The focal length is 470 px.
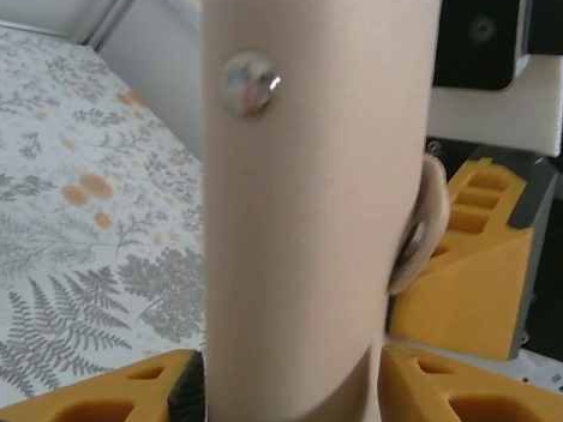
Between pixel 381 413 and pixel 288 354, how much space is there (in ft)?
0.115

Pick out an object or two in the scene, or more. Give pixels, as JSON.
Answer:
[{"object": "metal snap", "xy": [251, 80]}]

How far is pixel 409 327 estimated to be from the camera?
0.348 feet

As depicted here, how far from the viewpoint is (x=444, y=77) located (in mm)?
164

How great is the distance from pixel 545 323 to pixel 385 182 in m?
0.117

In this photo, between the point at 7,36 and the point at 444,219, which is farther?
the point at 7,36

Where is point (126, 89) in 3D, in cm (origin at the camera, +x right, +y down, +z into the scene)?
(-25.8, -20.3, 77.8)

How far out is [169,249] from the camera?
54.6 centimetres

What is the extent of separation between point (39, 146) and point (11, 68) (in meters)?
0.147

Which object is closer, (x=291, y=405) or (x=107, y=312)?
(x=291, y=405)

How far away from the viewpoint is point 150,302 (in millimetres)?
462

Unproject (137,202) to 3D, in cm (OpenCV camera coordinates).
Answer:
(-17.3, -1.1, 56.6)

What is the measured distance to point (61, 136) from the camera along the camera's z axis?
0.552 metres

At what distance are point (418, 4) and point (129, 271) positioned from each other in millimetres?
444

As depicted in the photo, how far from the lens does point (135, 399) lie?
2.80 inches

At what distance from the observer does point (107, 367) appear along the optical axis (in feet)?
1.232

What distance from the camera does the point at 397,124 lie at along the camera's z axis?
7.6 cm
